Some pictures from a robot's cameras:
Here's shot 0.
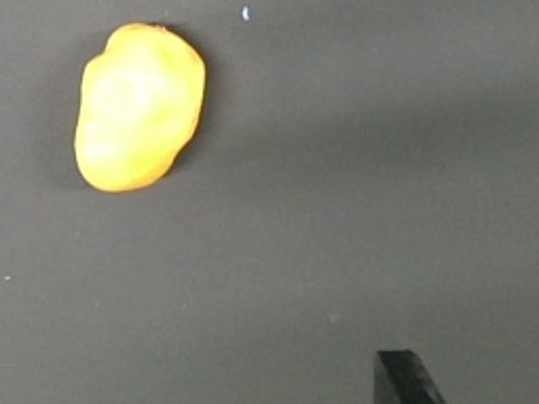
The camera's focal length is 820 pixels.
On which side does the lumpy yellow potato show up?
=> left
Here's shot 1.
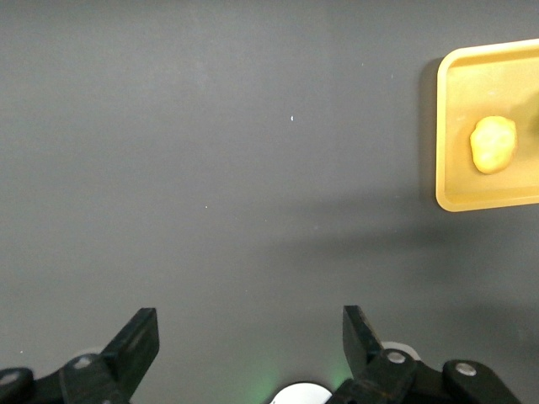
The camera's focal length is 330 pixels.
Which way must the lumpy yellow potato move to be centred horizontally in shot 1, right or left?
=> left
